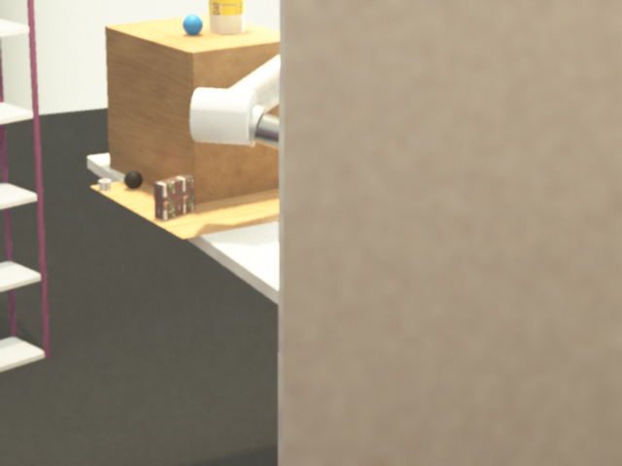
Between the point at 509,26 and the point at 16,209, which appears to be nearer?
the point at 509,26

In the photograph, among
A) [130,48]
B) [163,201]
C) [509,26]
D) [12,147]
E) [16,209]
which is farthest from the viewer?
[12,147]

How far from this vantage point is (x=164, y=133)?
3203 millimetres

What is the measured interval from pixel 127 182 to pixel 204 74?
315mm

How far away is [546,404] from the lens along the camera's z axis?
2996 mm

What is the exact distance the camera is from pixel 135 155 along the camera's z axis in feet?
10.898

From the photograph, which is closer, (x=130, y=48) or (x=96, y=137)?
(x=130, y=48)

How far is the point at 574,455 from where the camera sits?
307.0 cm

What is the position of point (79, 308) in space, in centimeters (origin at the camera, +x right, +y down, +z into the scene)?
(-77.6, 25.2, 510.7)

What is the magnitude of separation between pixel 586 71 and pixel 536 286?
418 millimetres

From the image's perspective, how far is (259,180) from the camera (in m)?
3.248

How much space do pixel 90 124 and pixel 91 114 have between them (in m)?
0.225

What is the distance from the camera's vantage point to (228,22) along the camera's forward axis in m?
3.251

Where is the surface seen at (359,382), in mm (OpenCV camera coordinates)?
(87, 273, 2770)

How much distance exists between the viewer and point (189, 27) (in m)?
3.217

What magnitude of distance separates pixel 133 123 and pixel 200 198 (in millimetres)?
264

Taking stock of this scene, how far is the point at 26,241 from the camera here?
18.957 ft
